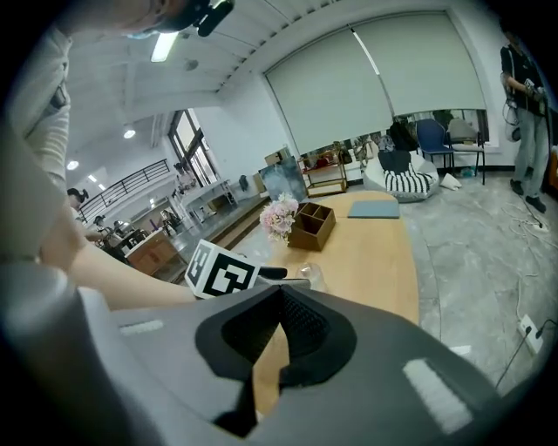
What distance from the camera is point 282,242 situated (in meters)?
0.58

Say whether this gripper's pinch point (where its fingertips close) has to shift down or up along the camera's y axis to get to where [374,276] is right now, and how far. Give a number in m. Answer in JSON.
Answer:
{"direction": "down", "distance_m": 0.087}

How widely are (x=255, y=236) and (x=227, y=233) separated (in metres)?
0.54

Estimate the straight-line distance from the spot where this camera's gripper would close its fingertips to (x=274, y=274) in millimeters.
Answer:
194

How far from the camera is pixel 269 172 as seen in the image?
2059mm

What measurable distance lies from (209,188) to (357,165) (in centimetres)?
286.3

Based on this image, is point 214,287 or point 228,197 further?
point 228,197

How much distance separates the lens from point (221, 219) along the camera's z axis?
8.566 feet

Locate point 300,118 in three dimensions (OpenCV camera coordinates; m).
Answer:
(0.337, -1.748, 1.904)

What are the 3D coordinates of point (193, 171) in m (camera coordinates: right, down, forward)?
(-3.739, -2.144, 4.836)

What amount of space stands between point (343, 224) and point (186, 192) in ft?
11.77

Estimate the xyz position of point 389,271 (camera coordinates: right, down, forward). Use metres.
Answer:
(0.275, 0.127, 0.266)

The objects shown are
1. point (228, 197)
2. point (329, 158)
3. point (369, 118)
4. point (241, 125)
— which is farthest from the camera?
point (228, 197)

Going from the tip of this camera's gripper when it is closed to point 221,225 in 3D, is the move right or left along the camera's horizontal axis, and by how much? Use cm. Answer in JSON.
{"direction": "left", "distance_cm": 106.0}

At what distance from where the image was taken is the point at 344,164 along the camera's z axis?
182.1 cm

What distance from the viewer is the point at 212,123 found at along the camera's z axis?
263.3 cm

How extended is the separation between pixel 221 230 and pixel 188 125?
463.8cm

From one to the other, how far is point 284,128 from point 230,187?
2036mm

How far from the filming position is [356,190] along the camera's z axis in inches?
68.12

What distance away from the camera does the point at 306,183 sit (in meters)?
2.33

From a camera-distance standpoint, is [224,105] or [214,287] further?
[224,105]

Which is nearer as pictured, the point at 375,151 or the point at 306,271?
the point at 306,271

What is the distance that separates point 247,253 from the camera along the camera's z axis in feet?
4.93

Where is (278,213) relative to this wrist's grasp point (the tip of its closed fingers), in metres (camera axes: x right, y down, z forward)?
(0.001, -0.076, 0.309)

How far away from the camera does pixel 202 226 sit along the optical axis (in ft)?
8.86

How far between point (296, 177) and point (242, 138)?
1530mm

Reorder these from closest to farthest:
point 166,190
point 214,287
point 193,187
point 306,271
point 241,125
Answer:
1. point 214,287
2. point 306,271
3. point 241,125
4. point 193,187
5. point 166,190
